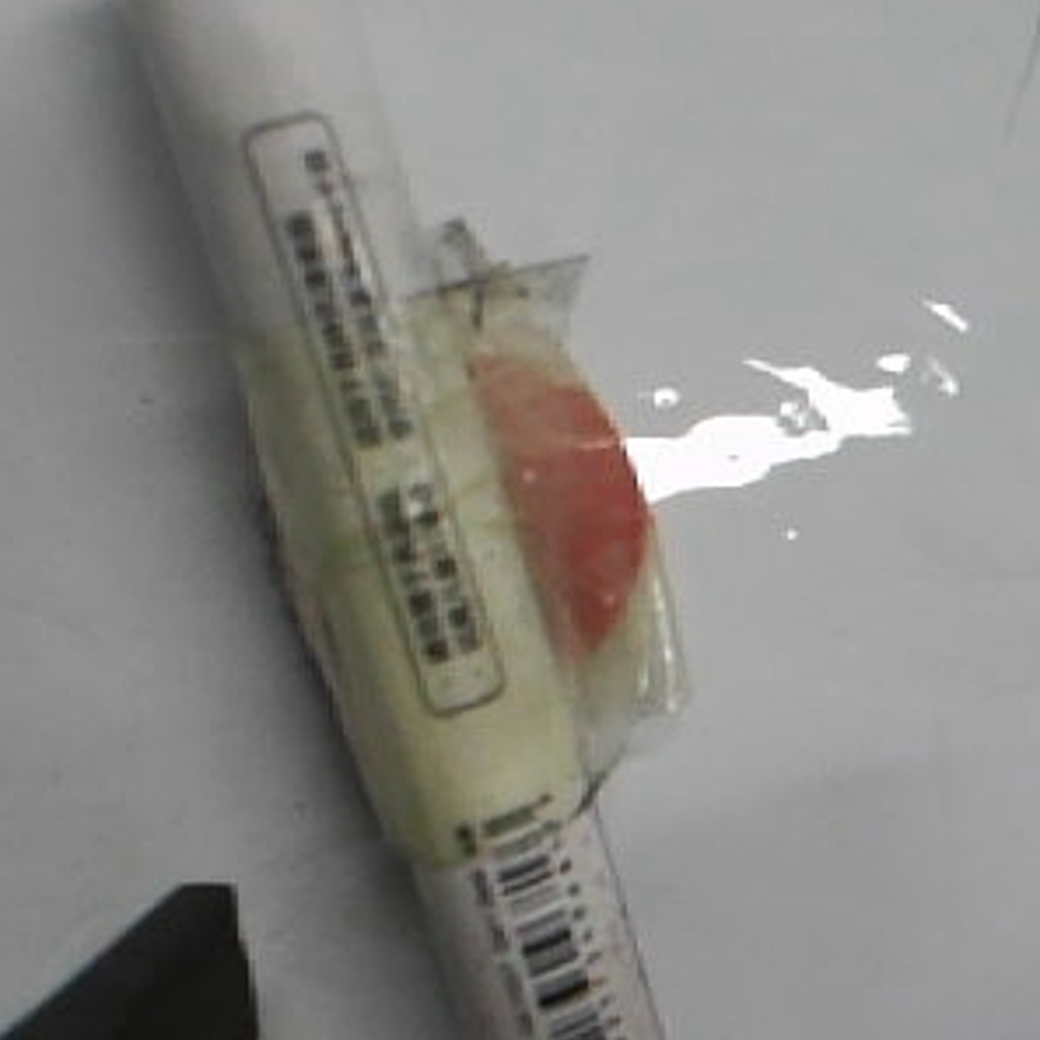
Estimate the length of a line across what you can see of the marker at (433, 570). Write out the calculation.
True span ≈ 1.8 cm
Opposite edges: (302, 619), (529, 536)
Apparent span = √((529 − 302)² + (619 − 536)²) = 242 px
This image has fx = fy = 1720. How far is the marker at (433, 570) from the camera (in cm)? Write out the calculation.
Distance from the camera = focal length × true span / apparent span = 1720 × 1.8 / 242 = 12.8 cm
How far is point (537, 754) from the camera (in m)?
0.129
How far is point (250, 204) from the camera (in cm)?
12.0
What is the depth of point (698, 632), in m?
0.153
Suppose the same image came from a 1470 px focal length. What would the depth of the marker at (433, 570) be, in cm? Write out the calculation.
Distance from the camera = focal length × true span / apparent span = 1470 × 1.8 / 242 = 10.9 cm
